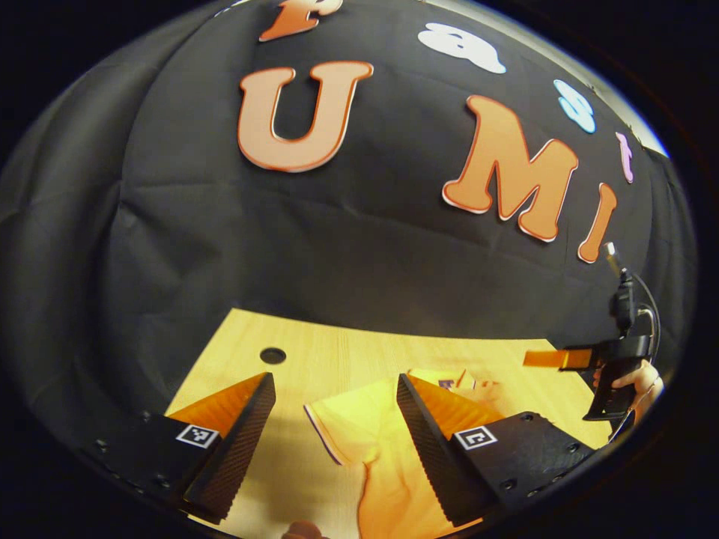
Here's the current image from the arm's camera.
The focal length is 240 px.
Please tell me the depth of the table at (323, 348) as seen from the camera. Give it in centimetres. 51.2 centimetres.
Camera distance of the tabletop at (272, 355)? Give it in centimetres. 45.1 centimetres.
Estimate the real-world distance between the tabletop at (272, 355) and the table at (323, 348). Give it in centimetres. 11.8 centimetres.
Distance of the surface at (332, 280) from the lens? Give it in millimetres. 552 millimetres.
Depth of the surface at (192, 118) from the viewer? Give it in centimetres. 31.7 centimetres.
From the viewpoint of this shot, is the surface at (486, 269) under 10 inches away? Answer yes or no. No.
